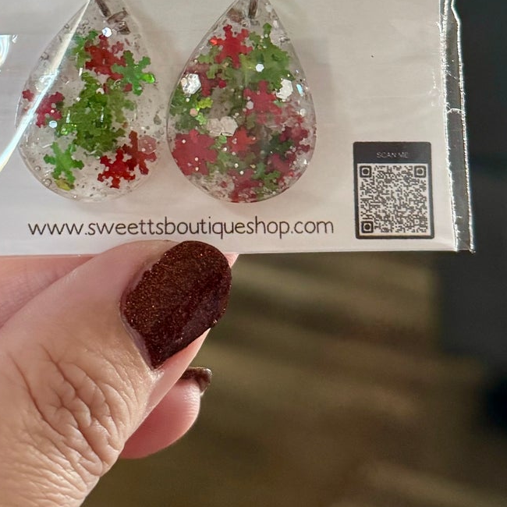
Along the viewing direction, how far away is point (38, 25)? 26.6 centimetres.
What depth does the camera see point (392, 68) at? 26.9 centimetres.
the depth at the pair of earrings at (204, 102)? 26.7 centimetres.
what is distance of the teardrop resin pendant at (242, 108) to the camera 26.4 centimetres.
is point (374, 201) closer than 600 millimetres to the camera Yes.
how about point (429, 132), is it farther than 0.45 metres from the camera No.
